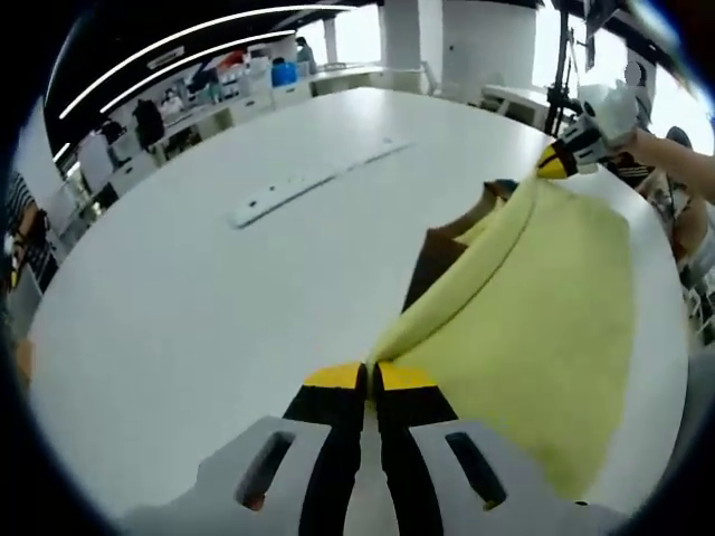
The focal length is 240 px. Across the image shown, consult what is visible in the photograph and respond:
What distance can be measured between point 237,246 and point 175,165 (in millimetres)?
489

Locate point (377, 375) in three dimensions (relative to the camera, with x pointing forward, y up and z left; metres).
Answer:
(0.102, -0.052, -0.004)

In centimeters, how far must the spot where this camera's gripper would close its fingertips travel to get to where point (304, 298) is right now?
6.1

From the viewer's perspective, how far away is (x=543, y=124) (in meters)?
1.39

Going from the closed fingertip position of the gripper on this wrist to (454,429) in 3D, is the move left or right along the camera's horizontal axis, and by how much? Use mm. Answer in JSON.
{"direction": "right", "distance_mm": 29}

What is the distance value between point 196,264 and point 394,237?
0.635ft

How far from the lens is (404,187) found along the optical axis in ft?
0.81

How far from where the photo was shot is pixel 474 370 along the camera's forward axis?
0.11m

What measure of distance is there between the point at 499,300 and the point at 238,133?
663mm

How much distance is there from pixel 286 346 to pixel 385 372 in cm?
7.1

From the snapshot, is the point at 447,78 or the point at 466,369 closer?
the point at 466,369

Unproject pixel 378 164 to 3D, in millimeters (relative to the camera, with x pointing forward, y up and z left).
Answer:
(283, 125, -14)

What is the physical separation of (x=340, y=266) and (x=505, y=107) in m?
2.14

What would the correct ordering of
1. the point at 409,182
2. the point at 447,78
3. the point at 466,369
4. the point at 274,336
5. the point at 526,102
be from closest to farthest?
1. the point at 466,369
2. the point at 274,336
3. the point at 409,182
4. the point at 526,102
5. the point at 447,78

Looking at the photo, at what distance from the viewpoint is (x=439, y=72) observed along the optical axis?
2.79 metres

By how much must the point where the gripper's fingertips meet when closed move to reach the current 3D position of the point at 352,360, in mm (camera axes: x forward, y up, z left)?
(7, -7, 6)

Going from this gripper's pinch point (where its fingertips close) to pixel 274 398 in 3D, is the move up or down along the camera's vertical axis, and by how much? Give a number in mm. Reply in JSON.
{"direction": "down", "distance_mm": 29}

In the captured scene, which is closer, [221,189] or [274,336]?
[274,336]

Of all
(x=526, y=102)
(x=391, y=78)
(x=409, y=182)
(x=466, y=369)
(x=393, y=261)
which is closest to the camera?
(x=466, y=369)

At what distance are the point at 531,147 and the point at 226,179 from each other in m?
0.56

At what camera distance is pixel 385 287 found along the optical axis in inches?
6.46

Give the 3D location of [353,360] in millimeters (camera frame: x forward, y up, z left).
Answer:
(132, -57, 8)

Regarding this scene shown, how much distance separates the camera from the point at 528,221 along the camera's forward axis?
0.18m

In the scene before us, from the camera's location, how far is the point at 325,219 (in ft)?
0.71

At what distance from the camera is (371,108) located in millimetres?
501

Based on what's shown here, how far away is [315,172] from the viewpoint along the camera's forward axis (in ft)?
0.92

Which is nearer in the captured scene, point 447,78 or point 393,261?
point 393,261
